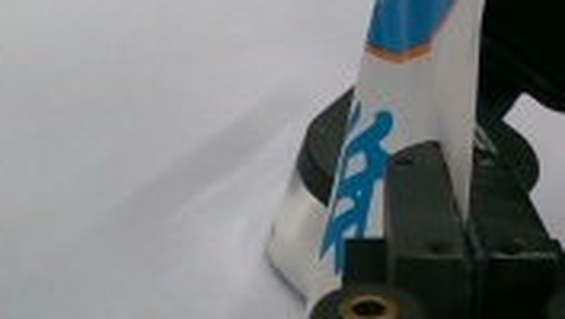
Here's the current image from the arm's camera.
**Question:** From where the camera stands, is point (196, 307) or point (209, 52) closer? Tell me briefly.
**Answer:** Point (196, 307), it seems.

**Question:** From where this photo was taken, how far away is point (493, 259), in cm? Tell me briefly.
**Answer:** 7.7cm.

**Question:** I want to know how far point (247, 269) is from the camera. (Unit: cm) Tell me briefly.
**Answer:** 28.9cm.

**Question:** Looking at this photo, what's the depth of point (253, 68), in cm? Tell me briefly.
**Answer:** 35.9cm, roughly.

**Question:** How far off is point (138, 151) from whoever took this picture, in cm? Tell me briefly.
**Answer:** 31.4cm, roughly.

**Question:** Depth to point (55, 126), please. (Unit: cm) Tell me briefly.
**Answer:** Roughly 31.4cm from the viewpoint.

